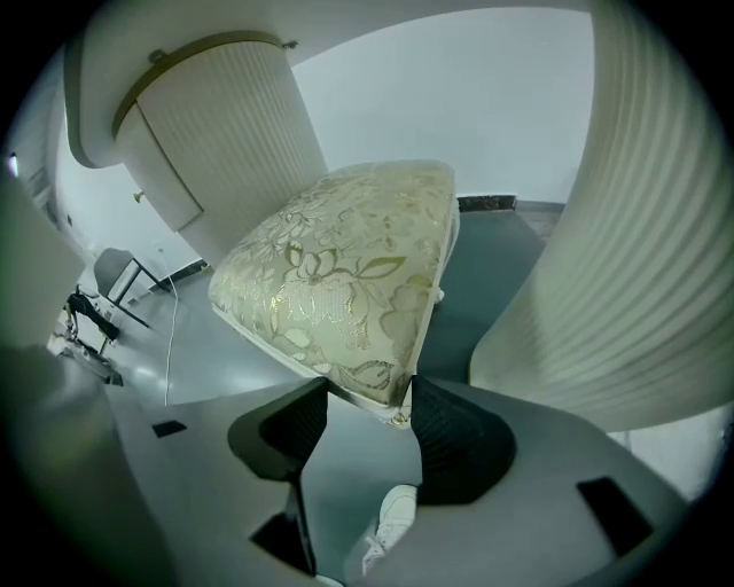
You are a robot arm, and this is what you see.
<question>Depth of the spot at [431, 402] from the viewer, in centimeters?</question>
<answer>That's 7.4 centimeters.</answer>
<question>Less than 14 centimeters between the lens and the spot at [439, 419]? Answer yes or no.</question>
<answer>yes</answer>
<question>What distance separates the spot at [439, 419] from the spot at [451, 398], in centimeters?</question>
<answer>Around 1.3 centimeters, point to point.</answer>
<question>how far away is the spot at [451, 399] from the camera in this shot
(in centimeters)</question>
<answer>Around 6.5 centimeters.</answer>
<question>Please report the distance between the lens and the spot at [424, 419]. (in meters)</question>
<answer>The camera is 0.076 meters from the spot at [424, 419].</answer>
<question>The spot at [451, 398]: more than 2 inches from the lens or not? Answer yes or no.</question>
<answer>yes</answer>
